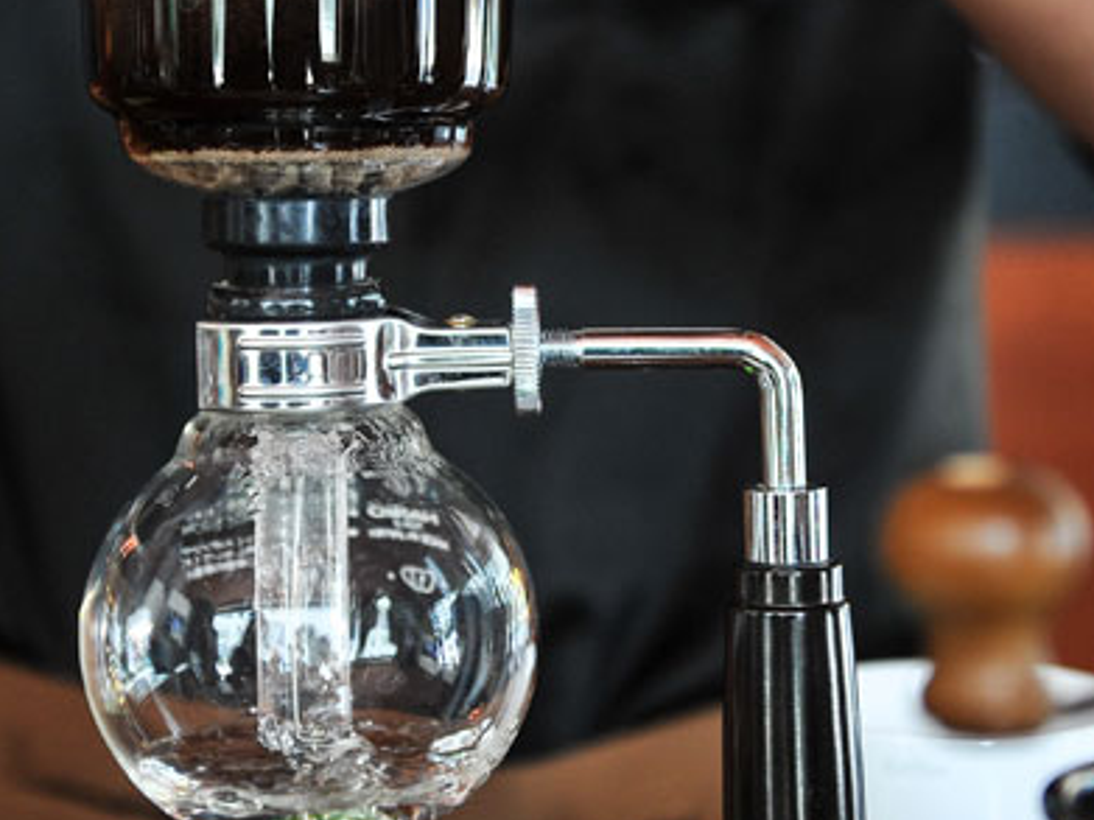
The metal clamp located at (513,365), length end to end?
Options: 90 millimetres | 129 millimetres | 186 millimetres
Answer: 129 millimetres
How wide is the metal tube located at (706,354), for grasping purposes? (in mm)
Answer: 8 millimetres
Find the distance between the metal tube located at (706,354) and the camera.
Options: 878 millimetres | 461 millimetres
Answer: 878 millimetres
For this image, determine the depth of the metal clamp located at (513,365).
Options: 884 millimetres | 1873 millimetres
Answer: 884 millimetres
